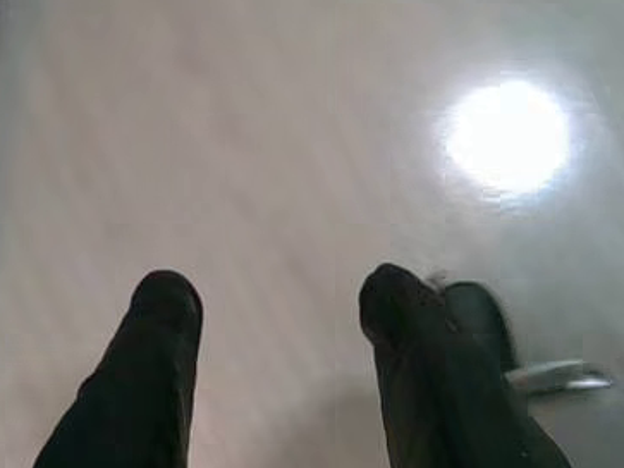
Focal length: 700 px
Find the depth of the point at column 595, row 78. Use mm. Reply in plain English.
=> It's 627 millimeters away.
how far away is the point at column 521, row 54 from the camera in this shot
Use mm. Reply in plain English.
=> 631 millimeters or so.
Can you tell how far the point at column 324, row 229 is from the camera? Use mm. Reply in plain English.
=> 631 millimeters, roughly.
